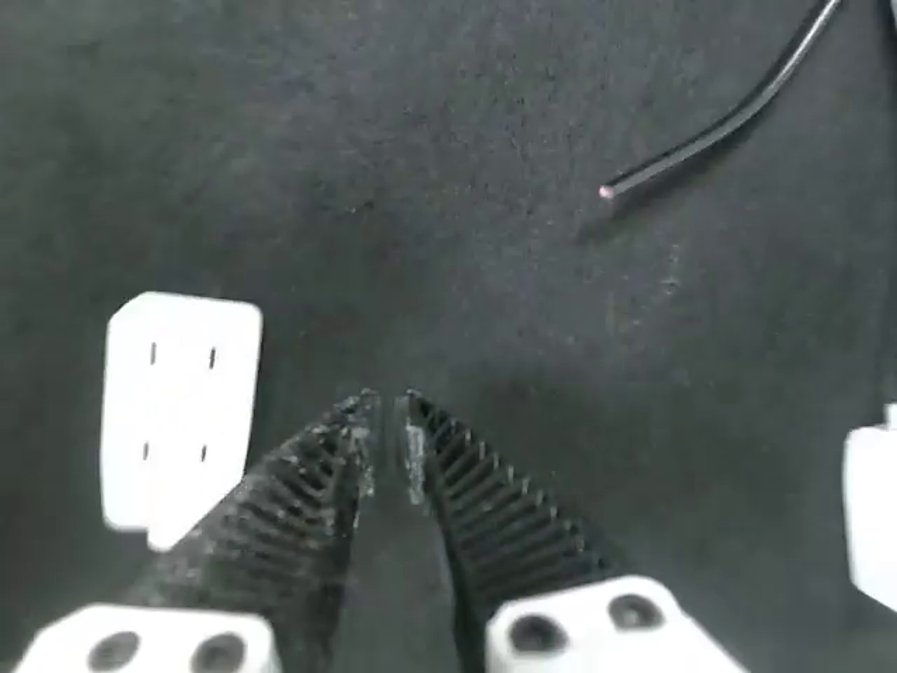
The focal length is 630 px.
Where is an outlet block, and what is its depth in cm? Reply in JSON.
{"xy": [180, 407], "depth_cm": 15.6}
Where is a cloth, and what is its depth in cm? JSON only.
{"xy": [492, 212], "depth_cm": 15.9}
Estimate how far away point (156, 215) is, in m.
0.151
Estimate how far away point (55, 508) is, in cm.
15.9
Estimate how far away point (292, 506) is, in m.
0.098
